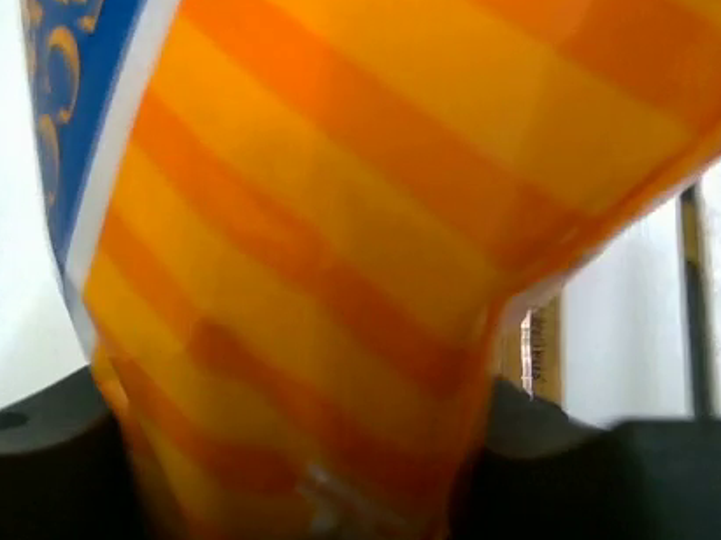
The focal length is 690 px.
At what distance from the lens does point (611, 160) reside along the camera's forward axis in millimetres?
59

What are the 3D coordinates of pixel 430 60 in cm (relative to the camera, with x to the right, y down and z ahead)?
(0.6, -1.7, 5.7)

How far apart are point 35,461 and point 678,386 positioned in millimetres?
365

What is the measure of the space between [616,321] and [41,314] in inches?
12.67

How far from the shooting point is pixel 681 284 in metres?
0.390

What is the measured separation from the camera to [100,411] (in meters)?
0.081

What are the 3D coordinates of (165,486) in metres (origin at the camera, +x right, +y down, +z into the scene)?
(-0.023, 0.025, 0.081)

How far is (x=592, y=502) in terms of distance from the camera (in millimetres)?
40

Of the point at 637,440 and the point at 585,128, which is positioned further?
the point at 585,128

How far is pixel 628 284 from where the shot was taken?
389 millimetres

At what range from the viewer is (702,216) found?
40.5 cm

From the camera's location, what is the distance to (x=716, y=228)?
0.400m

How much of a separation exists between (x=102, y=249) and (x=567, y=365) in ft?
1.069

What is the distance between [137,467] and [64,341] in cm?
33.6

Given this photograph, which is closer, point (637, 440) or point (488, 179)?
point (637, 440)

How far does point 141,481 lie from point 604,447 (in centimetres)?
5.9

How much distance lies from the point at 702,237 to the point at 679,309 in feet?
0.157

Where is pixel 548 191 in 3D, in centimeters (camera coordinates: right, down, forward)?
(1.6, -0.7, 6.0)

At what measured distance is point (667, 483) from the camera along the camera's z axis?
0.110ft

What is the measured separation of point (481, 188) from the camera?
60mm
